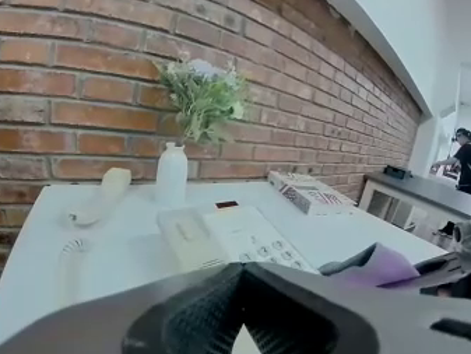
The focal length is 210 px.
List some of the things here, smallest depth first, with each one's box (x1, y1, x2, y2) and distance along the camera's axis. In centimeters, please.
purple cloth: [328, 243, 419, 287]; 18.0 cm
white box: [158, 206, 317, 273]; 24.5 cm
white vase: [155, 143, 187, 207]; 39.9 cm
flower bouquet: [159, 56, 246, 144]; 40.0 cm
white box: [268, 171, 356, 215]; 53.5 cm

